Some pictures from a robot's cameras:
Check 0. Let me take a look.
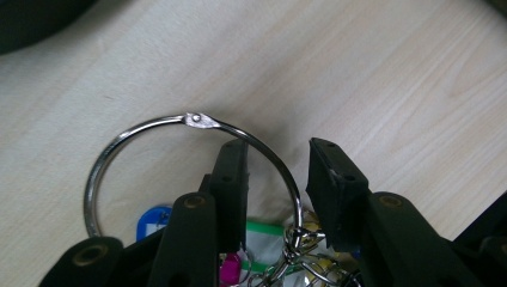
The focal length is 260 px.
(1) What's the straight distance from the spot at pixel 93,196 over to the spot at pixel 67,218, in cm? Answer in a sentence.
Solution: A straight line from the spot at pixel 93,196 to the spot at pixel 67,218 would be 1.4 cm long.
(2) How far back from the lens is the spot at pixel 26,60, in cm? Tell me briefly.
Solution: The spot at pixel 26,60 sits 9.3 cm from the camera.
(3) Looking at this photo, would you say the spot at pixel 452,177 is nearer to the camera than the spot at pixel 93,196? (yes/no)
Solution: No
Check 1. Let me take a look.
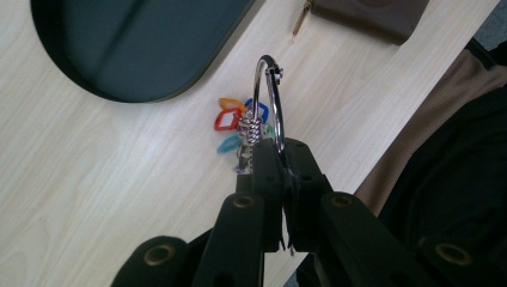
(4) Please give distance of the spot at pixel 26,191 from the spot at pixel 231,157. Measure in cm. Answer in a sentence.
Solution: The spot at pixel 231,157 lies at a distance from the spot at pixel 26,191 of about 20.7 cm.
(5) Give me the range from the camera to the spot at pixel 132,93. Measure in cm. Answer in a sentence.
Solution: The spot at pixel 132,93 appears at a camera distance of 25.3 cm.
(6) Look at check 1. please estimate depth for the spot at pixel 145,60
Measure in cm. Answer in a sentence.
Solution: The z-distance from the camera to the spot at pixel 145,60 is 25.0 cm.
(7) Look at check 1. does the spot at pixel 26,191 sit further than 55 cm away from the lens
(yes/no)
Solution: No
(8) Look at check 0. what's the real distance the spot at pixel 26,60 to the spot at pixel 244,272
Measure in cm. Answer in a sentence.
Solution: In the real scene, the spot at pixel 26,60 and the spot at pixel 244,272 are separated by 12.1 cm, point to point.
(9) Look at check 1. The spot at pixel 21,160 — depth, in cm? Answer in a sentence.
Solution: Measured from the camera, the spot at pixel 21,160 is 25.3 cm away.
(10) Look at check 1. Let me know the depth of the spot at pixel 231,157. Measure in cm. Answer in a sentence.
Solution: The estimated depth of the spot at pixel 231,157 from the camera is 26.8 cm.
